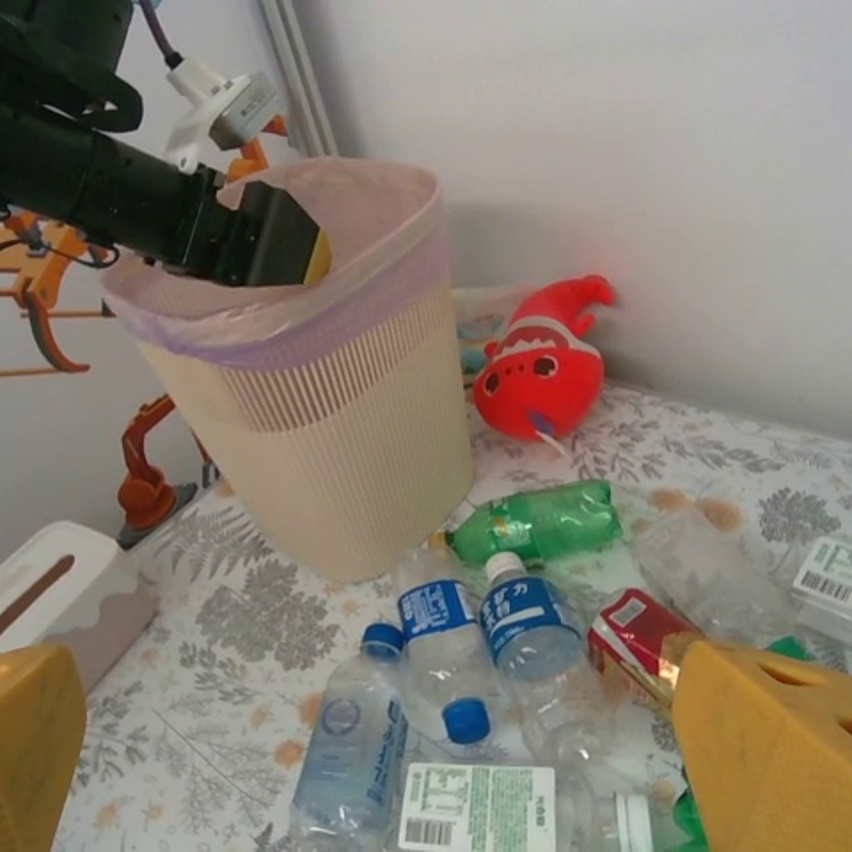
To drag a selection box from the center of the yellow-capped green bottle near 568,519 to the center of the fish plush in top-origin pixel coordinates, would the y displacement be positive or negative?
negative
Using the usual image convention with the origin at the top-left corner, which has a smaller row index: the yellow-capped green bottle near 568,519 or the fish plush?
the fish plush
